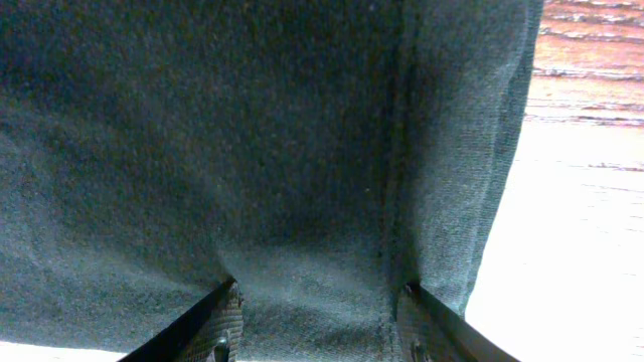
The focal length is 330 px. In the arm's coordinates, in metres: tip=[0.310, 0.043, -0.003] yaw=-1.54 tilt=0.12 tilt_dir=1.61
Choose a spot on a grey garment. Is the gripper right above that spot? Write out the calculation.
Grey garment: pixel (265, 142)
Where the gripper would land: (318, 299)
Gap right in the image ≈ -0.013 m
Gap up in the image ≈ 0.048 m
Image right, in the arm's axes = (cos(yaw), sin(yaw)) = (cos(-1.54), sin(-1.54)) = (0.031, -1.000)
Image up, in the arm's axes = (-sin(yaw), cos(yaw)) = (1.000, 0.031)
Move = gap right * image right + gap up * image up = -0.013 * (0.031, -1.000) + 0.048 * (1.000, 0.031) = (0.048, 0.014) m
New position = tip + move = (0.310, 0.043) + (0.048, 0.014) = (0.358, 0.057) m
Distance to move = sqrt(0.048^2 + 0.014^2) = 0.050 m
Lined up (within 0.02 m)? 0.050 >= 0.02, so no
